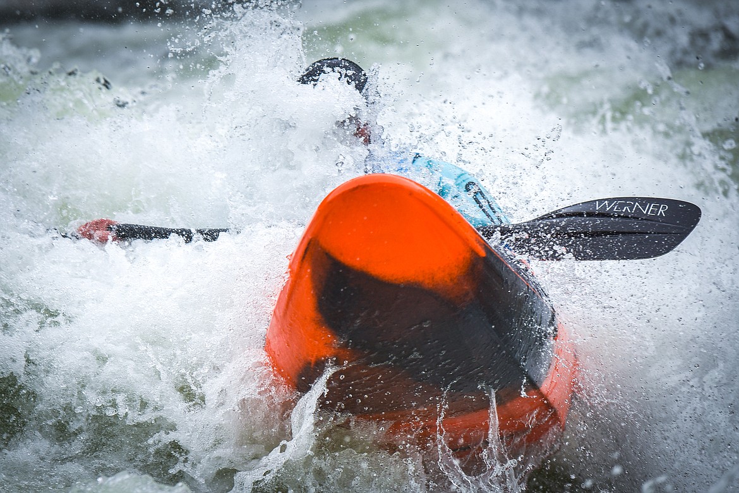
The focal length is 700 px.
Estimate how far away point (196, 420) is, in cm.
147.6
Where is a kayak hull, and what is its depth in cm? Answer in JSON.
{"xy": [420, 323], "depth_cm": 131.3}
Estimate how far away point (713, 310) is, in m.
2.121
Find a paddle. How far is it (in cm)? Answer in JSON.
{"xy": [534, 236], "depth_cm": 159.0}
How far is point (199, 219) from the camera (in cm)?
250.4
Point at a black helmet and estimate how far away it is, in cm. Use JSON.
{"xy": [338, 67], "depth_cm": 218.6}
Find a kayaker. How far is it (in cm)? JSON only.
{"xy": [376, 161], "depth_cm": 198.6}
